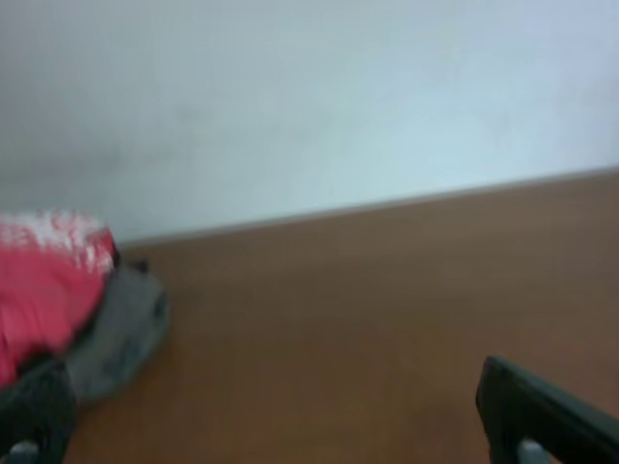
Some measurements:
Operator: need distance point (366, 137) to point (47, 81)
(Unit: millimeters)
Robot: They're about 428mm apart.
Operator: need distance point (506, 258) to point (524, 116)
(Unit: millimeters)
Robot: They're about 270mm apart.
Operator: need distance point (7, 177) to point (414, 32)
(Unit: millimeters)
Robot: They're about 580mm apart.
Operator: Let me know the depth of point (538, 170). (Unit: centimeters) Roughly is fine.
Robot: 69cm, roughly.
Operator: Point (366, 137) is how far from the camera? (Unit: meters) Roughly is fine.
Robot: Its depth is about 0.61m.
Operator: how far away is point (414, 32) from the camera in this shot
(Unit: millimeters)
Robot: Roughly 561mm from the viewpoint.
